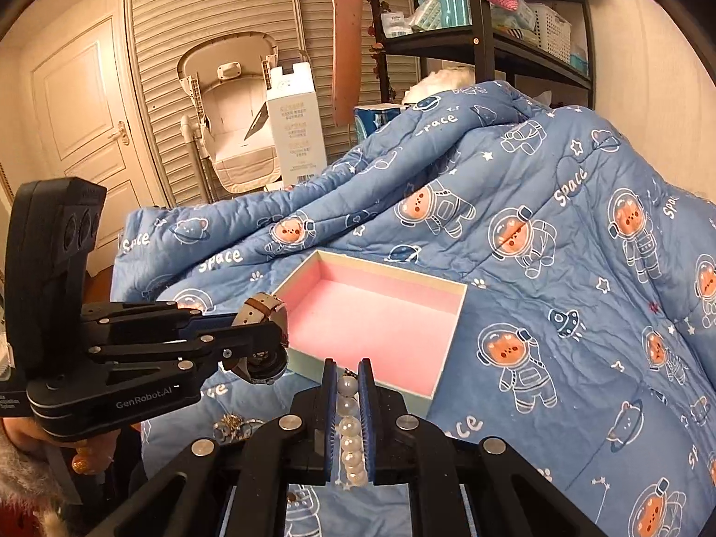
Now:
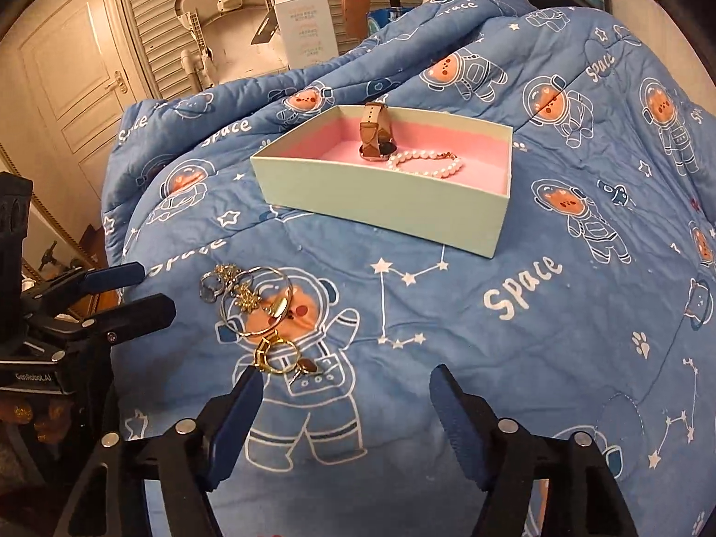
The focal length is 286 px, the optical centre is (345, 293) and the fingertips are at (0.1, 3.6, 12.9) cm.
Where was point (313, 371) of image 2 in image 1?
[294, 500]
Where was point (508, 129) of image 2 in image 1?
[462, 285]
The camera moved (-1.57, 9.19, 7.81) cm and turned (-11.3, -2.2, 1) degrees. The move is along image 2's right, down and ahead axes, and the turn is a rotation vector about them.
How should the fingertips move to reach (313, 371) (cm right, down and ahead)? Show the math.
Same point in image 1: (294, 500)
Lens distortion: too large to triangulate
Estimated depth ~ 14.3 cm
Right of the camera ~ -1.7 cm
Down from the camera ~ 4.1 cm
Offset = (right, down, depth) - fingertips = (-1.7, 4.1, 14.3) - (0.1, 3.6, 12.9) = (-1.8, 0.5, 1.4) cm
Between the fingers? maybe
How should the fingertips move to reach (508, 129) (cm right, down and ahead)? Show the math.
Same point in image 1: (462, 285)
Lens distortion: too large to triangulate
Estimated depth ~ 20.9 cm
Right of the camera ~ 15.8 cm
Down from the camera ~ -15.9 cm
Offset = (right, down, depth) - fingertips = (15.8, -15.9, 20.9) - (0.1, 3.6, 12.9) = (15.7, -19.5, 8.0) cm
Between the fingers? no
